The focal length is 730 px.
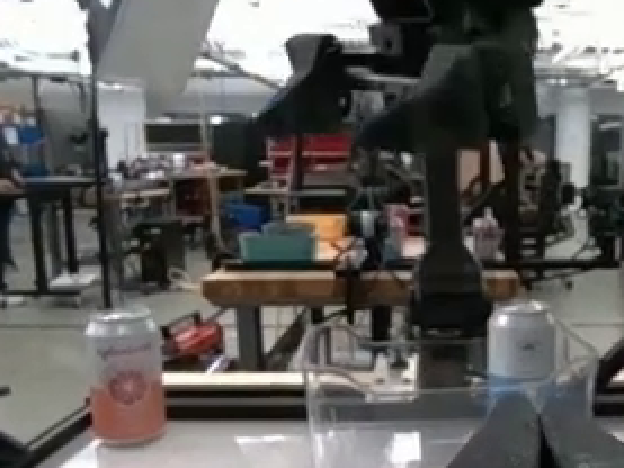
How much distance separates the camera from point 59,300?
209.19 inches

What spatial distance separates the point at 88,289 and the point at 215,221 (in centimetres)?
115.0

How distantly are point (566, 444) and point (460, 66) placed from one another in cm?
34.0

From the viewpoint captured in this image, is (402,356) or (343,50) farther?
(402,356)

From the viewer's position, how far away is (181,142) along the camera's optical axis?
206.49 inches

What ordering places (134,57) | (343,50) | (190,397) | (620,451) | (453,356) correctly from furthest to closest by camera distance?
(134,57), (190,397), (453,356), (343,50), (620,451)

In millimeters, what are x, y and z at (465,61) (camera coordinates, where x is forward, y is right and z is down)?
(398, 83, -94)

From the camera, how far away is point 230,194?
5162mm

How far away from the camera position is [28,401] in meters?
3.491

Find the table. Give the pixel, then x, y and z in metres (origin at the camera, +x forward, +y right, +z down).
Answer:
(50, 181), at (5.062, -1.583, -0.311)

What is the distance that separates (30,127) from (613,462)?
5607 millimetres

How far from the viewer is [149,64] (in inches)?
97.74

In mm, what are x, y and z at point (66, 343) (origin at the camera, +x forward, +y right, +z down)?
(4431, -1340, 626)

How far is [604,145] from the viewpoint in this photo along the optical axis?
4.396 meters

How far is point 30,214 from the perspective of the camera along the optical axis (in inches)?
205.74

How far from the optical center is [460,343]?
74.2 centimetres

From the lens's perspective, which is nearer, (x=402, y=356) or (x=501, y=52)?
(x=501, y=52)

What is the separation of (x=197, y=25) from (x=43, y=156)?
300.1 cm
